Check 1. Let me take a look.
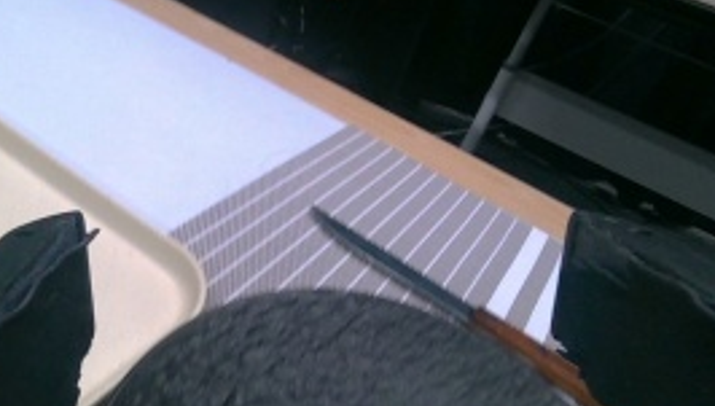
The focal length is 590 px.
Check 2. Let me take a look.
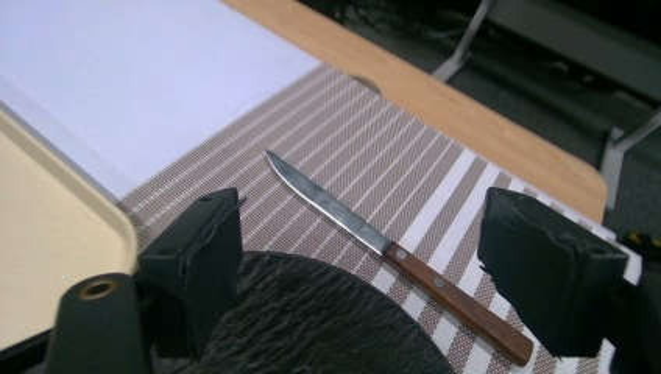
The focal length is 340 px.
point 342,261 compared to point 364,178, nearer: point 342,261
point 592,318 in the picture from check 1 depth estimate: 0.090 m
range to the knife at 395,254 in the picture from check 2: 0.209 m
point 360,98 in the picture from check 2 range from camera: 0.301 m
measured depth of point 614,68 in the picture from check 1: 1.640 m
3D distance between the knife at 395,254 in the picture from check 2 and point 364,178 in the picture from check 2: 0.066 m
